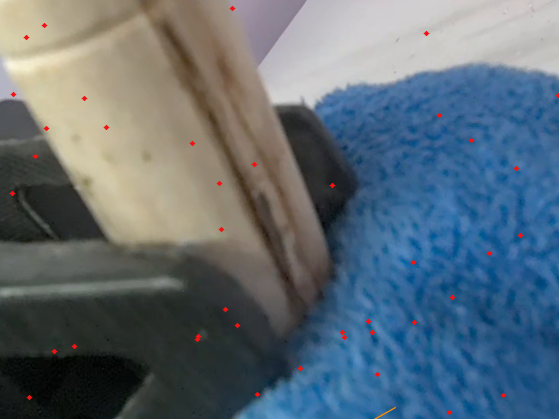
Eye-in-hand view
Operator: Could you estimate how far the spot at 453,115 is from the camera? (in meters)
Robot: 0.075 meters
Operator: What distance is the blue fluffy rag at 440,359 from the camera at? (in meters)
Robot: 0.057 meters
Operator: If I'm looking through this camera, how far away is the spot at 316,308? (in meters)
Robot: 0.063 meters
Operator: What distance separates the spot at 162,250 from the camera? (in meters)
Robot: 0.061 meters
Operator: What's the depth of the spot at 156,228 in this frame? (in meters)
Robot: 0.061 meters
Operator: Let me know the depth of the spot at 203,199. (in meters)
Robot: 0.059 meters
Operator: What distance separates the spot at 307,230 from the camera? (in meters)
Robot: 0.066 meters
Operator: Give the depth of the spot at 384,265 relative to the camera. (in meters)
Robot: 0.061 meters
